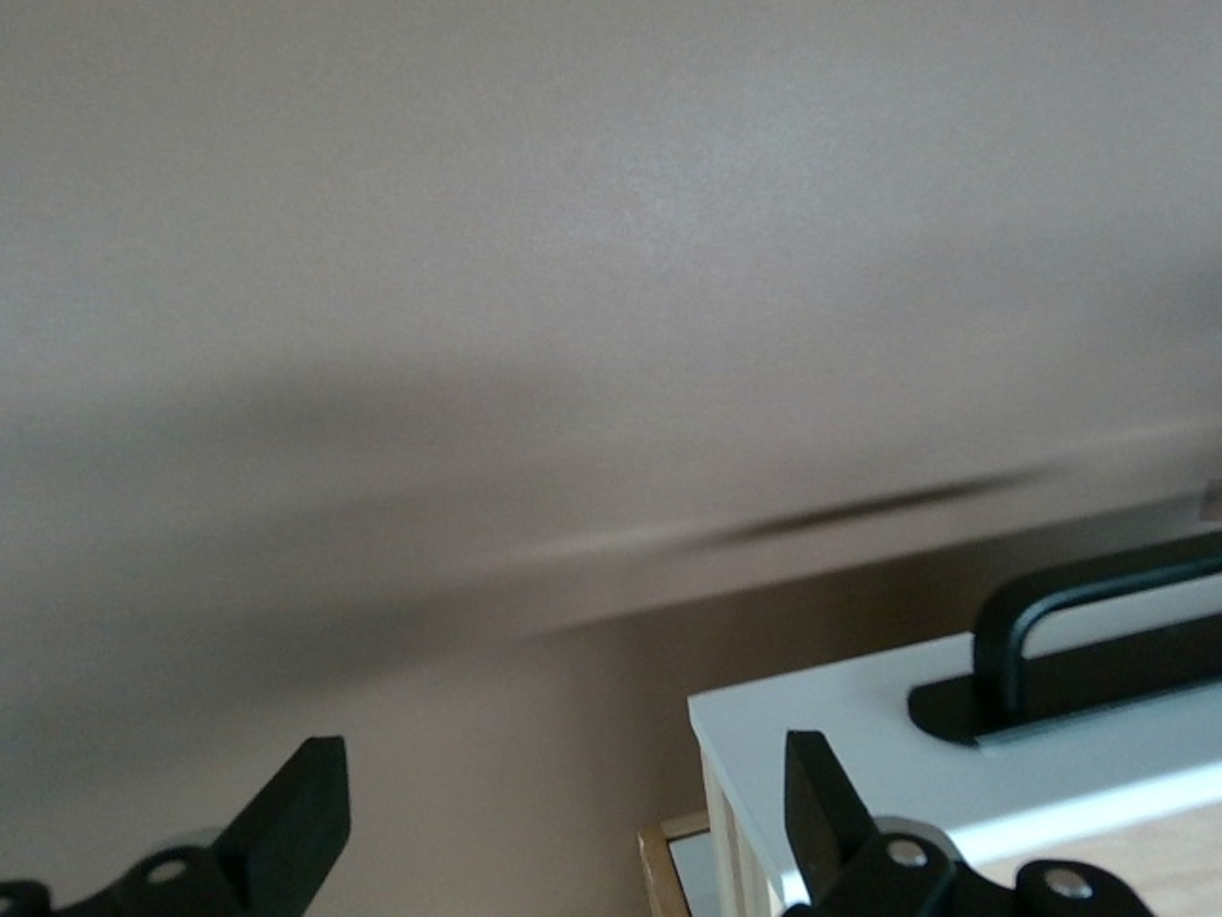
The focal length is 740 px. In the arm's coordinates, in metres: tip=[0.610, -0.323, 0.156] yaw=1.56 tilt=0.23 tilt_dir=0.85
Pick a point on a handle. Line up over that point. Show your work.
Handle: pixel (1087, 633)
Spot straight below the gripper: (527, 525)
Error right in the image ≈ 0.169 m
Error up in the image ≈ -0.010 m
Image right, in the arm's axes = (cos(yaw), sin(yaw)) = (cos(1.56), sin(1.56)) = (0.011, 1.000)
Image up, in the arm's axes = (-sin(yaw), cos(yaw)) = (-1.000, 0.011)
Move = error right × image right + error up × image up = 0.169 × (0.011, 1.000) + (-0.010) × (-1.000, 0.011) = (0.012, 0.169) m
Target = tip + move = (0.610, -0.323) + (0.012, 0.169) = (0.622, -0.154) m
Length of the move = √(0.012² + 0.169²) = 0.169 m
Already lined up (within 0.02 m)? 0.169 ≥ 0.02, so no
